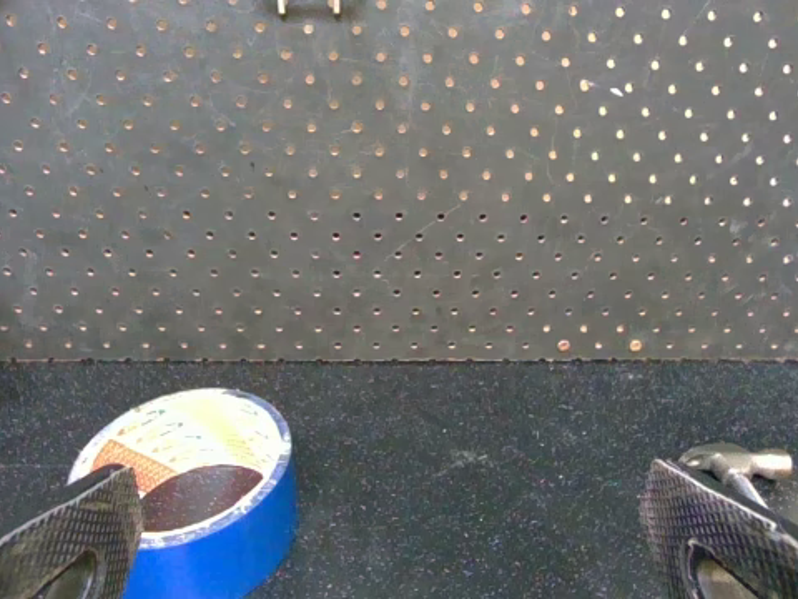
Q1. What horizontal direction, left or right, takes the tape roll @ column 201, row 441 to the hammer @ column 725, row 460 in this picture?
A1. right

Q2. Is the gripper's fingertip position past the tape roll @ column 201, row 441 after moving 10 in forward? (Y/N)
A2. Y

